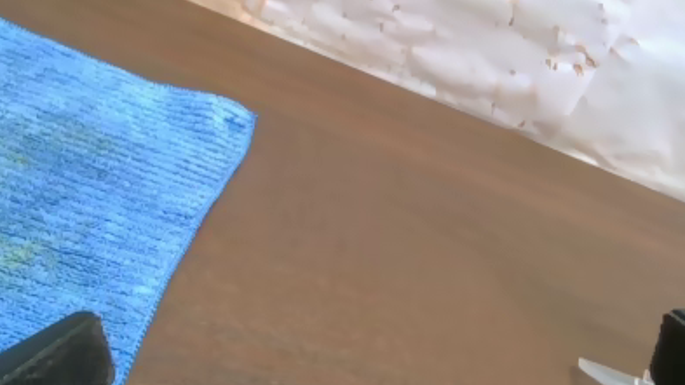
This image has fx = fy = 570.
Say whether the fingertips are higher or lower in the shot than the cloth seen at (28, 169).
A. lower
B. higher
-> A
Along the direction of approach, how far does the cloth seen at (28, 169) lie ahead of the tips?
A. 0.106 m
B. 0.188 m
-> B
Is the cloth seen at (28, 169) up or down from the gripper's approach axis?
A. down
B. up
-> A
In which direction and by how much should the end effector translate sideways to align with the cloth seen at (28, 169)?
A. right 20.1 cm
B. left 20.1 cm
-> B
